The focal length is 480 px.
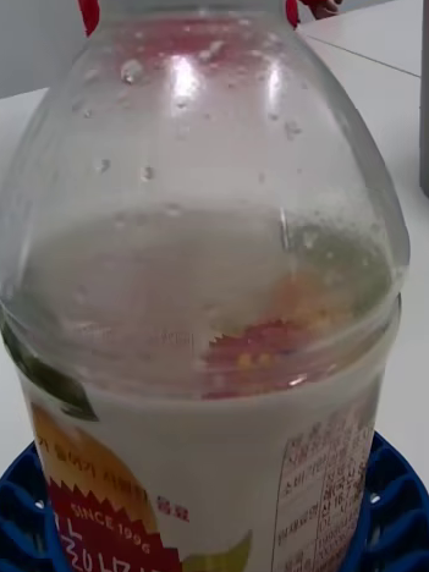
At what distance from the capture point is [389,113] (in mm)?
510

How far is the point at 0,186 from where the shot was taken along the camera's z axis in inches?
19.71

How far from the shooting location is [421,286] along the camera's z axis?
12.05 inches

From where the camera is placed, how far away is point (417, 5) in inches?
32.75

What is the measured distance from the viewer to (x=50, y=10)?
1.120 metres

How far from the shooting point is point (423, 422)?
9.24 inches

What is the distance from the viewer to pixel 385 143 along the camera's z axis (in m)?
0.460

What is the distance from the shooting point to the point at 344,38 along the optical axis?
0.742 metres
